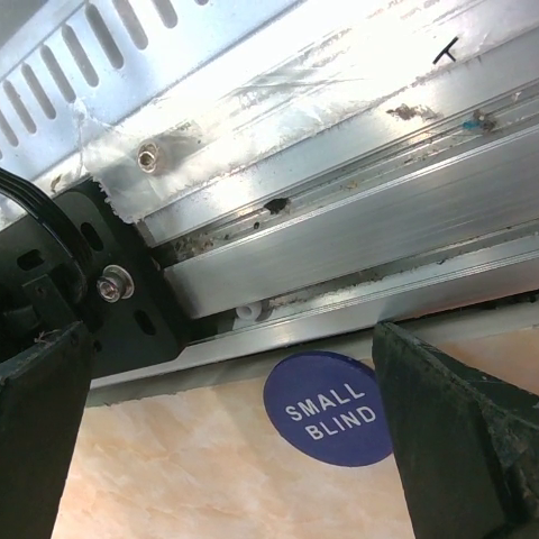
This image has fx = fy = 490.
lateral correction for the round blue token: 3.0 cm right
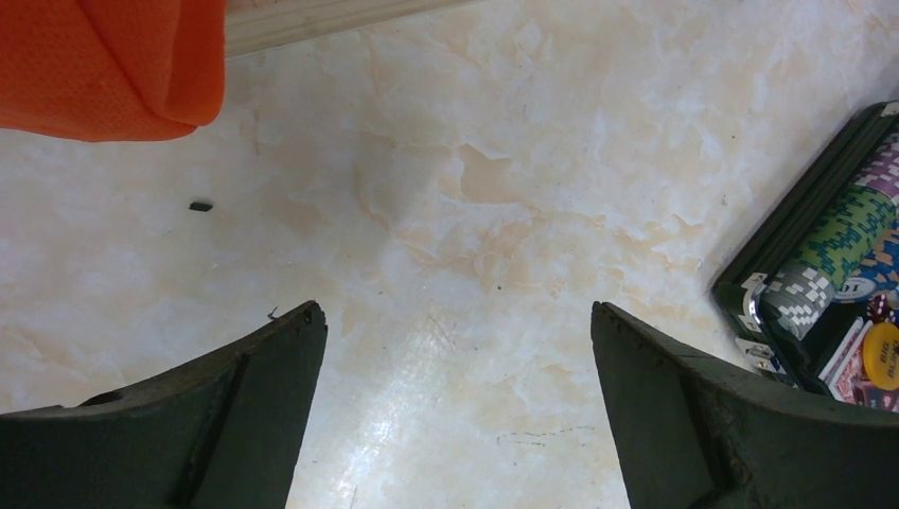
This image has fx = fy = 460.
lateral correction for the yellow BIG BLIND token: 30.6 cm right
